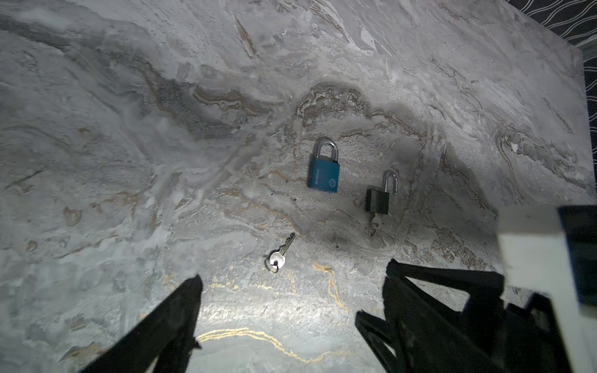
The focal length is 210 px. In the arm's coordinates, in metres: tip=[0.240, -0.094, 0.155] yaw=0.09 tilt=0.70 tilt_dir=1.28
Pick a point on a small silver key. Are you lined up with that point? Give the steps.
Small silver key: pixel (276, 258)
Spot straight below the gripper: (251, 246)
Error right in the picture ~ 0.029 m
Error up in the picture ~ -0.014 m
Picture right, in the arm's axes = (cos(yaw), sin(yaw)) = (cos(0.09), sin(0.09)) = (0.996, 0.090)
Picture up, in the arm's axes = (-sin(yaw), cos(yaw)) = (-0.090, 0.996)
Move = error right * picture right + error up * picture up = 0.029 * (0.996, 0.090) + (-0.014) * (-0.090, 0.996) = (0.030, -0.011) m
Target = tip + move = (0.240, -0.094) + (0.030, -0.011) = (0.270, -0.105) m
Length of the move = sqrt(0.030**2 + (-0.011)**2) = 0.032 m
Lined up (within 0.02 m)? 0.032 >= 0.02, so no
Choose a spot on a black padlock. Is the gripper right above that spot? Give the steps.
Black padlock: pixel (378, 198)
Spot straight below the gripper: (251, 246)
Error right in the picture ~ 0.163 m
Error up in the picture ~ 0.052 m
Picture right, in the arm's axes = (cos(yaw), sin(yaw)) = (cos(0.09), sin(0.09)) = (0.996, 0.090)
Picture up, in the arm's axes = (-sin(yaw), cos(yaw)) = (-0.090, 0.996)
Move = error right * picture right + error up * picture up = 0.163 * (0.996, 0.090) + 0.052 * (-0.090, 0.996) = (0.158, 0.066) m
Target = tip + move = (0.240, -0.094) + (0.158, 0.066) = (0.398, -0.028) m
Length of the move = sqrt(0.158**2 + 0.066**2) = 0.171 m
Lined up (within 0.02 m)? 0.171 >= 0.02, so no
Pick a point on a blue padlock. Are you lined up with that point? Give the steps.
Blue padlock: pixel (326, 170)
Spot straight below the gripper: (251, 246)
Error right in the picture ~ 0.086 m
Error up in the picture ~ 0.083 m
Picture right, in the arm's axes = (cos(yaw), sin(yaw)) = (cos(0.09), sin(0.09)) = (0.996, 0.090)
Picture up, in the arm's axes = (-sin(yaw), cos(yaw)) = (-0.090, 0.996)
Move = error right * picture right + error up * picture up = 0.086 * (0.996, 0.090) + 0.083 * (-0.090, 0.996) = (0.078, 0.090) m
Target = tip + move = (0.240, -0.094) + (0.078, 0.090) = (0.318, -0.004) m
Length of the move = sqrt(0.078**2 + 0.090**2) = 0.119 m
Lined up (within 0.02 m)? 0.119 >= 0.02, so no
